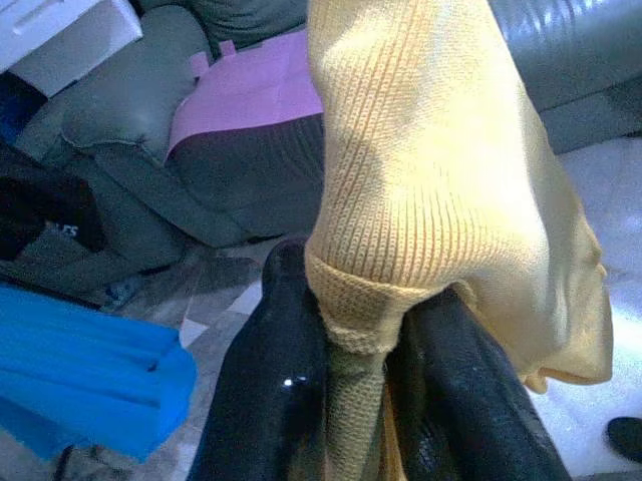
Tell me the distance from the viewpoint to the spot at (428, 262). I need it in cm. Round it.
6 centimeters.
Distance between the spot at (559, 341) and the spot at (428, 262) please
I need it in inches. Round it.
5 inches.
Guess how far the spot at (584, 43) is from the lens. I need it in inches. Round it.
28 inches.
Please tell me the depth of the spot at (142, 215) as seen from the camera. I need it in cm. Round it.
103 centimeters.
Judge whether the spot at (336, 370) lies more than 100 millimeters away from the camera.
No.
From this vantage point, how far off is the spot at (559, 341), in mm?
148 millimeters.
